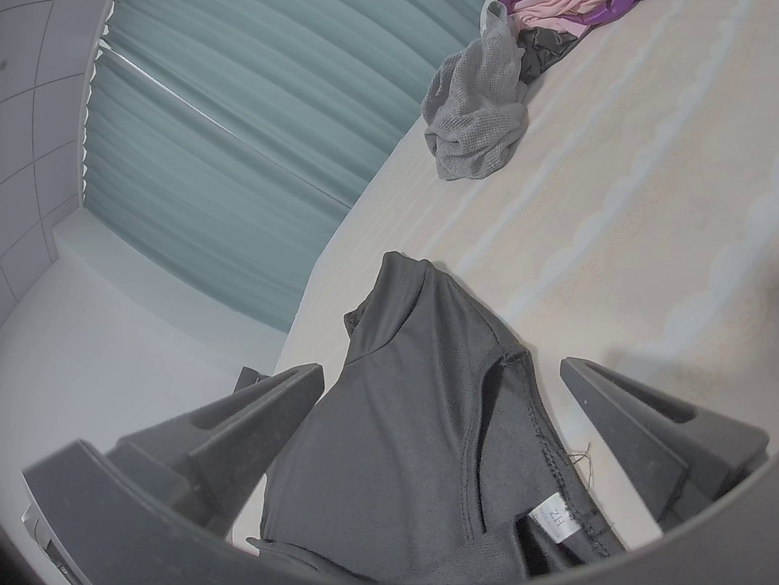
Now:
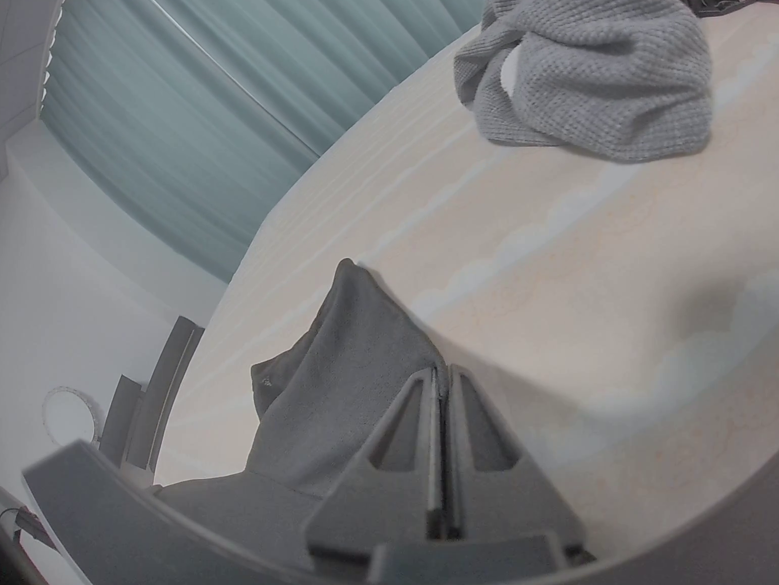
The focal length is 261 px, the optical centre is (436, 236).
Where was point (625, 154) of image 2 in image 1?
[478, 175]
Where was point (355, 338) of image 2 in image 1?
[395, 277]
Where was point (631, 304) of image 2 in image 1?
[474, 226]
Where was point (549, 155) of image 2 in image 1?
[463, 181]
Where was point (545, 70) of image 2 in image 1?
[443, 153]
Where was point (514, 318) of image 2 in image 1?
[446, 244]
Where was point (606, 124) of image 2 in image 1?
[466, 168]
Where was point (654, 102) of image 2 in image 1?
[476, 156]
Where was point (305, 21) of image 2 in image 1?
[314, 97]
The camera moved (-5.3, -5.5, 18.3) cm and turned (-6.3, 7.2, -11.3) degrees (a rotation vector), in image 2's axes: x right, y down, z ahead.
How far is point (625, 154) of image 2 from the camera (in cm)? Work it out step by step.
Same point in image 1: (478, 175)
Lens distortion: too large to triangulate
Depth ≈ 9.3 cm
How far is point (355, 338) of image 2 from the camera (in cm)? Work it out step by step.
Same point in image 1: (395, 277)
Lens distortion: small
Corrected for the turn = (395, 277) rotated by (6.3, -7.2, 11.3) degrees = (357, 237)
Shift in y = 237 − 338 = -101 px
Pixels from centre = 237 − 236 = 1 px
Depth = (focal length × move down − pixels from centre × move ahead) ÷ shift = (261 × (-5.5) − 1 × 18.3) ÷ (-101) = (-1435.5 − 18.3) ÷ (-101) = -1453.8 ÷ (-101) = 14.4 cm
